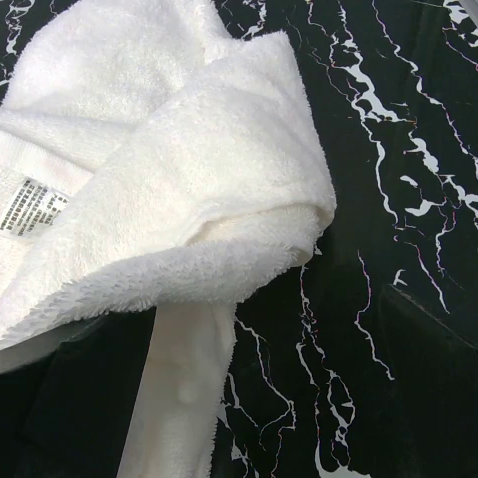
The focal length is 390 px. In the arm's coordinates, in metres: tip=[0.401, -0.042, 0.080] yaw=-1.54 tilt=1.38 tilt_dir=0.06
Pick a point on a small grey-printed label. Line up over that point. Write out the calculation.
Small grey-printed label: pixel (36, 205)
Spot straight below the gripper: (282, 341)
Error right in the image ≈ -0.116 m
Error up in the image ≈ 0.056 m
Image right, in the arm's axes = (cos(yaw), sin(yaw)) = (cos(-1.54), sin(-1.54)) = (0.031, -1.000)
Image up, in the arm's axes = (-sin(yaw), cos(yaw)) = (1.000, 0.031)
Move = error right · image right + error up · image up = -0.116 · (0.031, -1.000) + 0.056 · (1.000, 0.031) = (0.052, 0.118) m
New position = tip + move = (0.401, -0.042) + (0.052, 0.118) = (0.453, 0.076) m
Distance to move = √(0.052² + 0.118²) = 0.129 m
Already lined up (within 0.02 m)? 0.129 ≥ 0.02, so no
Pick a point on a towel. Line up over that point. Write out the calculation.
Towel: pixel (147, 170)
Spot straight below the gripper: (282, 341)
Error right in the image ≈ -0.051 m
Error up in the image ≈ 0.058 m
Image right, in the arm's axes = (cos(yaw), sin(yaw)) = (cos(-1.54), sin(-1.54)) = (0.031, -1.000)
Image up, in the arm's axes = (-sin(yaw), cos(yaw)) = (1.000, 0.031)
Move = error right · image right + error up · image up = -0.051 · (0.031, -1.000) + 0.058 · (1.000, 0.031) = (0.056, 0.053) m
New position = tip + move = (0.401, -0.042) + (0.056, 0.053) = (0.457, 0.011) m
Distance to move = √(0.056² + 0.053²) = 0.077 m
Already lined up (within 0.02 m)? 0.077 ≥ 0.02, so no
